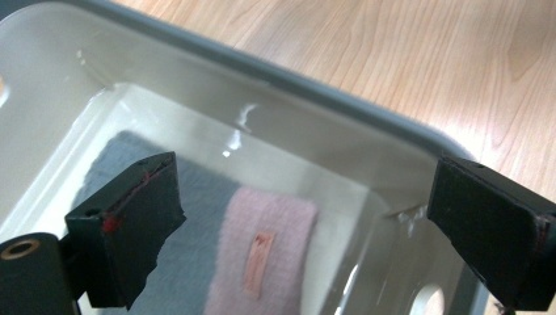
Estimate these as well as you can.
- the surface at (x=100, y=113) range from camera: 22.0 centimetres
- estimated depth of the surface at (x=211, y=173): 19.5 centimetres
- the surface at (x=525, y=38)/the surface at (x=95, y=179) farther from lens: the surface at (x=525, y=38)
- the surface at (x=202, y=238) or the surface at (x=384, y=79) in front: the surface at (x=202, y=238)
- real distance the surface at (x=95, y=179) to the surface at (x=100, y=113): 6.5 centimetres
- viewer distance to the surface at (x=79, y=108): 21.5 centimetres
